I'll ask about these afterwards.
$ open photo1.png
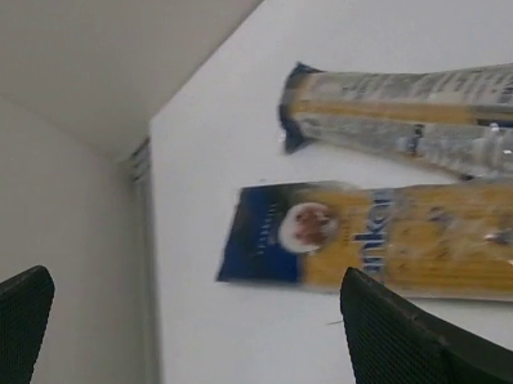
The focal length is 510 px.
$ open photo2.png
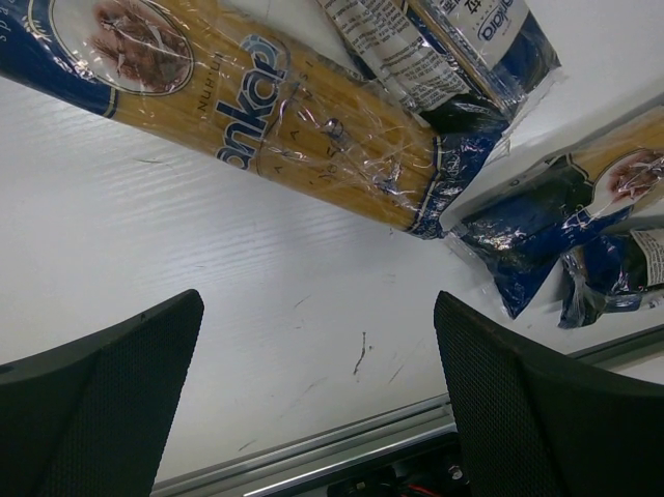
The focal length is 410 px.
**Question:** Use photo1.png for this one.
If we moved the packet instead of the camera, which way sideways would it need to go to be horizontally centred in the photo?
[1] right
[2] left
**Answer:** 2

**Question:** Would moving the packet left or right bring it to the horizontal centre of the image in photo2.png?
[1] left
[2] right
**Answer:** 2

